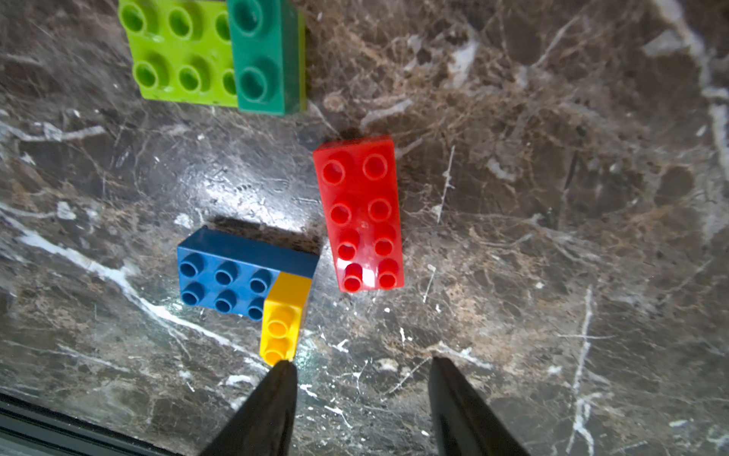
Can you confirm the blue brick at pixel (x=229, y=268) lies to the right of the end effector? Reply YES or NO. NO
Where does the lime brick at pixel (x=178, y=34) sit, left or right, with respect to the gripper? Left, judging by the image.
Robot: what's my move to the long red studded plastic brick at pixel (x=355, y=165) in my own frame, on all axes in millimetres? 4 millimetres left, 63 millimetres up and 37 millimetres forward in the hand's frame.
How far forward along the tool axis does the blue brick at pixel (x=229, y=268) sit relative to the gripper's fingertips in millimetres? I'd say 36 millimetres.
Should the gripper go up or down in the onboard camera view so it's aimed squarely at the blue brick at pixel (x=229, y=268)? Move the hand up.
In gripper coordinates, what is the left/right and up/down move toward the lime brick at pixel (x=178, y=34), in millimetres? In the gripper's own frame, pointing the fingers straight at the lime brick at pixel (x=178, y=34) calls for a shift of 68 millimetres left and 105 millimetres up.
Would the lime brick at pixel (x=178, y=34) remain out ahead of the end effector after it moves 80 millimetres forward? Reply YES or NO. NO
